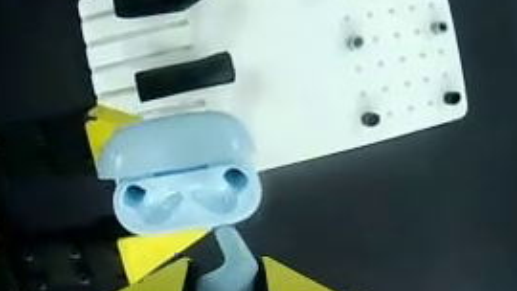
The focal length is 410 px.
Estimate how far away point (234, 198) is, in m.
0.120
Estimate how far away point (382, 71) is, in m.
0.304
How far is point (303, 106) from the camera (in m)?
0.300
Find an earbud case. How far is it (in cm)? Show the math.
Location: (180, 173)
Endpoints: (113, 184), (255, 161)
Apparent size = sqrt((255 - 113)**2 + (184 - 161)**2) = 144 px
Physical size ~ 4.4 cm
Distance from the camera = focal length * physical size / apparent size = 410 * 4.4 / 144 = 12.5 cm
